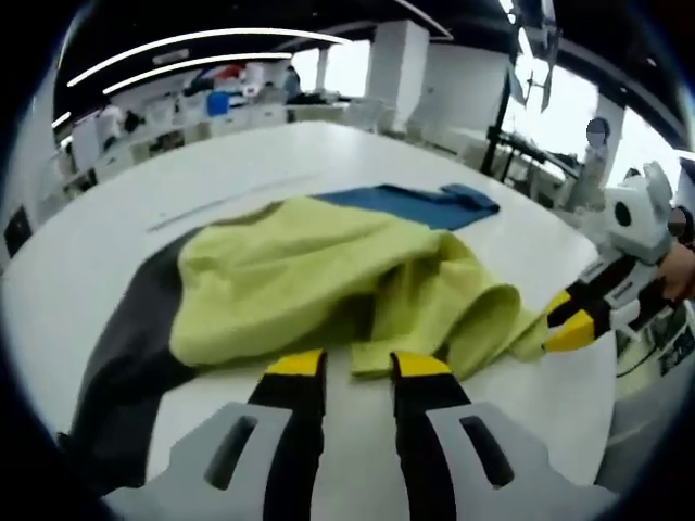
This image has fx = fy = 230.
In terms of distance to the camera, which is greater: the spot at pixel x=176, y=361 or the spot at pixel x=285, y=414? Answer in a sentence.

Checking the spot at pixel x=176, y=361 against the spot at pixel x=285, y=414, the farther from the camera turns out to be the spot at pixel x=176, y=361.

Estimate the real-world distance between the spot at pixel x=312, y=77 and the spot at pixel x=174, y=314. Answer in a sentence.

The distance of the spot at pixel x=312, y=77 from the spot at pixel x=174, y=314 is about 618.3 centimeters.

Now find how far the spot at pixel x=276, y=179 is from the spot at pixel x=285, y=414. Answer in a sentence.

Between the spot at pixel x=285, y=414 and the spot at pixel x=276, y=179, the distance is 36.4 centimeters.

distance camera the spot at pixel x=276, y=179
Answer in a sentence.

The distance from the camera to the spot at pixel x=276, y=179 is 35.8 centimeters.

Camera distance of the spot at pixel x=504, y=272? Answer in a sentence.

The photo places the spot at pixel x=504, y=272 at a depth of 22.9 centimeters.

